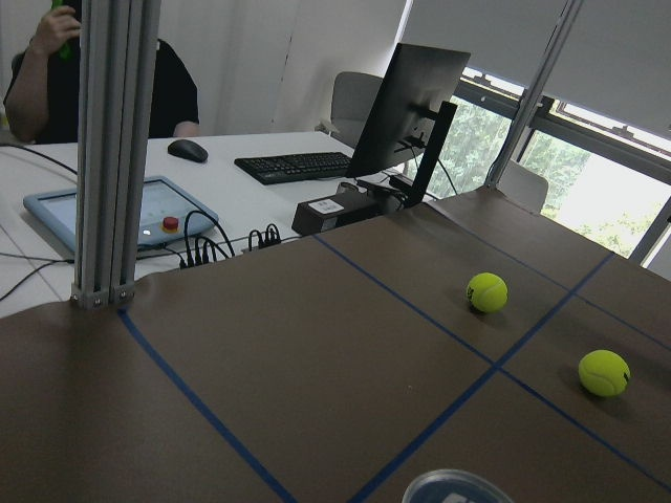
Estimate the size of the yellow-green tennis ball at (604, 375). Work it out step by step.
True size ≈ 6.9 cm
Edge pixels: (604, 350), (604, 396)
Size in pixels = 396 - 350 = 46 px
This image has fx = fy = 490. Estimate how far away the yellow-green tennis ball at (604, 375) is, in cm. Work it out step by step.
Depth = focal length · true size / size in pixels = 490 · 6.9 / 46 = 73.5 cm
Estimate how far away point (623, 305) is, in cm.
108.5
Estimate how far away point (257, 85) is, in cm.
248.1
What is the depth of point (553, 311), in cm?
97.6
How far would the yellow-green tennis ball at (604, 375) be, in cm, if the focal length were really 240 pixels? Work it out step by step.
Depth = focal length · true size / size in pixels = 240 · 6.9 / 46 = 36.0 cm
